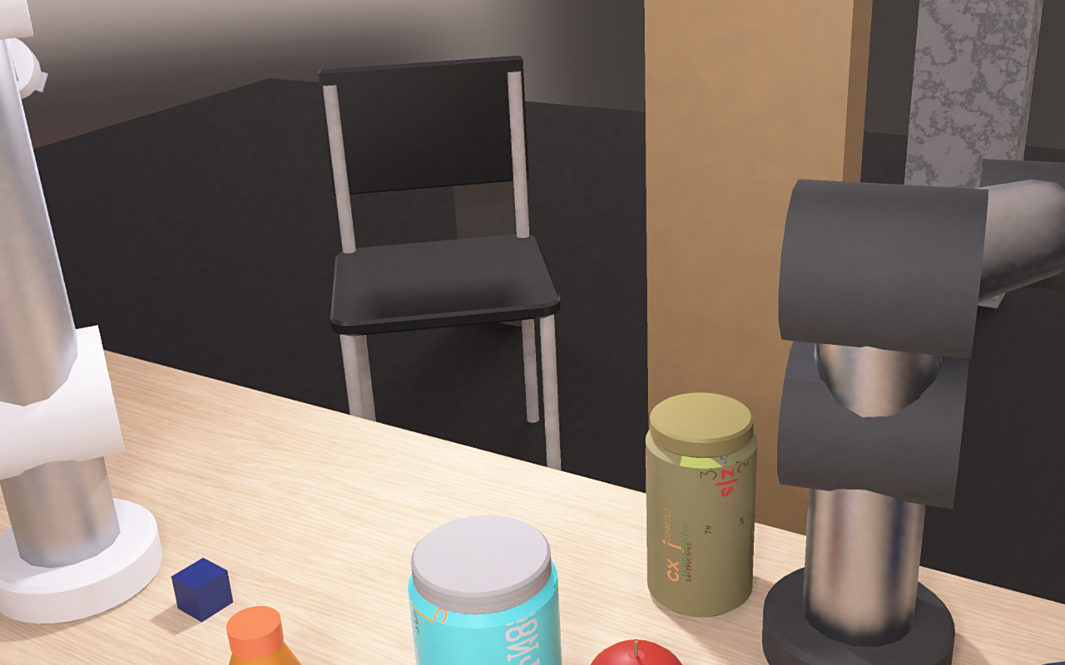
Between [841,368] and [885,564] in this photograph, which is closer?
[841,368]

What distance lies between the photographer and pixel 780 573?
2.940 ft

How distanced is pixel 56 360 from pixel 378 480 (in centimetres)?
32.2

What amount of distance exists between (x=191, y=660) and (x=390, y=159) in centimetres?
174.5

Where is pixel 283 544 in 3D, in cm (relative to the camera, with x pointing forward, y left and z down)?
(96.6, 20.5, 17.4)

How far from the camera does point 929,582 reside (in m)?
0.878

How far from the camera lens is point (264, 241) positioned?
13.244 ft

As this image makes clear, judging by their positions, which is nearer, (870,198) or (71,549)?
(870,198)

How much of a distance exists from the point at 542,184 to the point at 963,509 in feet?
8.152

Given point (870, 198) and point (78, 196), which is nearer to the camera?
point (870, 198)

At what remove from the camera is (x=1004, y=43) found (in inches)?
116.23

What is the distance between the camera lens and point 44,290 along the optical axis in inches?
31.05

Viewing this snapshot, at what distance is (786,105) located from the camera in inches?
66.77

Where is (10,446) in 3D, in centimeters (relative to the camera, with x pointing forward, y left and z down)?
(83.0, 36.9, 8.1)

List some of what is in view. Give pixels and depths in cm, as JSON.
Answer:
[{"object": "jar", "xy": [484, 594], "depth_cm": 64.1}]

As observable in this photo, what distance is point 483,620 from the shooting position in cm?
64.6

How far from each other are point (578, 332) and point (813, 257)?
2.575 metres

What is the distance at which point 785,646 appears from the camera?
772 millimetres
